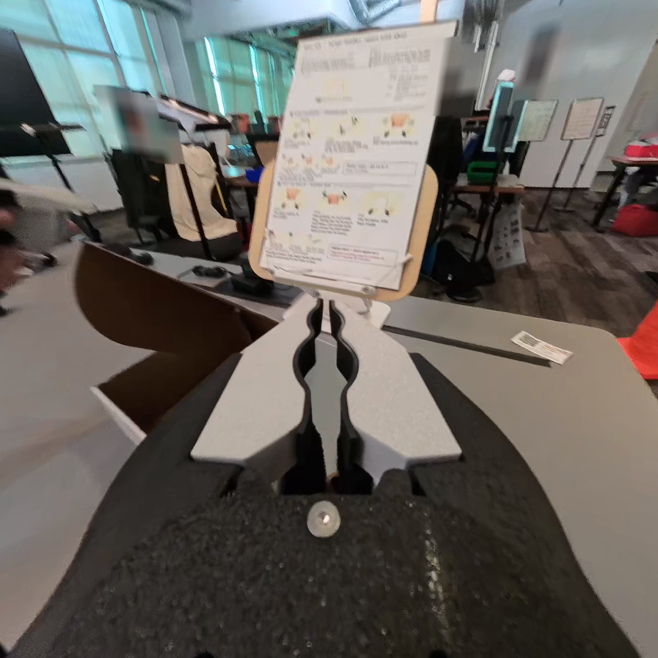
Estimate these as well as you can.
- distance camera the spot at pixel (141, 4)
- 4228 millimeters.
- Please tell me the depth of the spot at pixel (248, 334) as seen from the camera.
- 489 millimeters.
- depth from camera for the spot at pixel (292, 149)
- 532 millimeters.
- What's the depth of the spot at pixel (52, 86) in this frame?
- 3811 millimeters.
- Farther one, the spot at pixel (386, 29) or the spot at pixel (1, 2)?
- The spot at pixel (1, 2).
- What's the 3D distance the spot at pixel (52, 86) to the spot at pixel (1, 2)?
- 757 millimeters.
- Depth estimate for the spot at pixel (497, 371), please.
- 491 millimeters.
